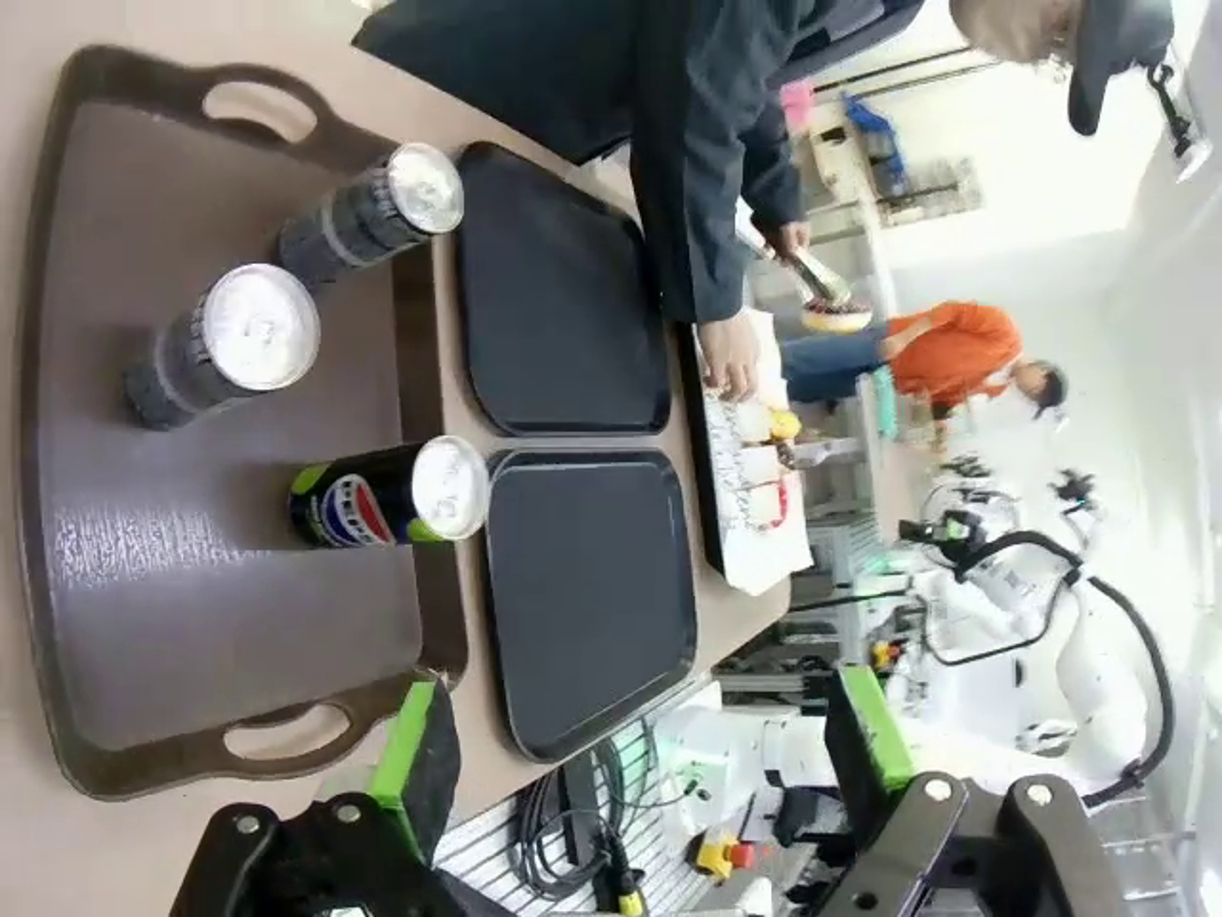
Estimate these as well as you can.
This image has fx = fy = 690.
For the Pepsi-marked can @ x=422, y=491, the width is 46 millimetres.
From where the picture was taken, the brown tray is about 306 millimetres away.
